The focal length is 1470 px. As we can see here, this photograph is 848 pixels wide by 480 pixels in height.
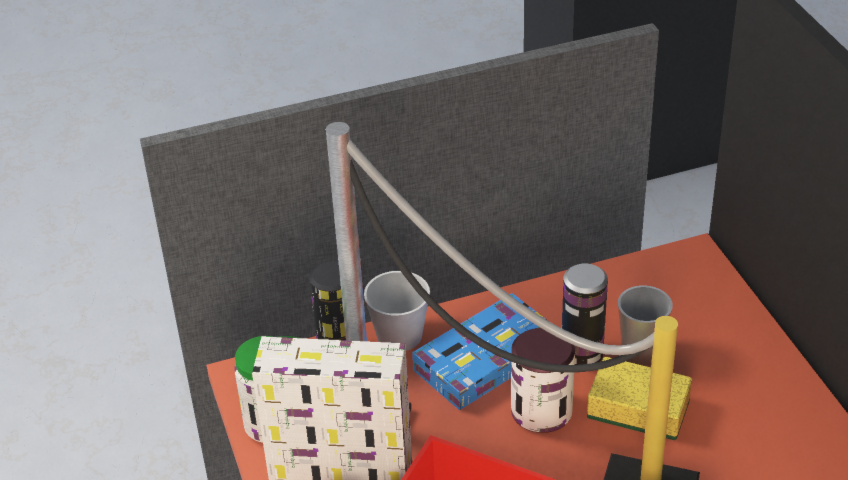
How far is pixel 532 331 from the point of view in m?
1.722

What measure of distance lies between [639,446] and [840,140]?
1.384 feet

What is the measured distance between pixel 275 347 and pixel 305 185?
0.453m

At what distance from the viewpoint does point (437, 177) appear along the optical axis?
206.5 centimetres

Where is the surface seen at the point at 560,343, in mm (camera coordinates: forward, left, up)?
(1706, -159, -120)

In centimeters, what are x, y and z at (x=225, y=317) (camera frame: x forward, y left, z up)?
(209.4, 28.3, -11.1)

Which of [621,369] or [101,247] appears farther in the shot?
[101,247]

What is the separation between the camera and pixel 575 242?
223.8cm

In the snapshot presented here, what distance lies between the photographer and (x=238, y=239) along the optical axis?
201.4 centimetres

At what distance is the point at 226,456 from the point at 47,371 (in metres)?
0.791

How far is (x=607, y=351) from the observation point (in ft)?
5.104

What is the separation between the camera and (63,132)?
353.7 centimetres

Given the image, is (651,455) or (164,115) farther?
(164,115)

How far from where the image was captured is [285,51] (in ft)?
12.379

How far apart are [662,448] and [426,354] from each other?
1.088 ft

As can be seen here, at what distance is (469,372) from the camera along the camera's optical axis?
1.781 m
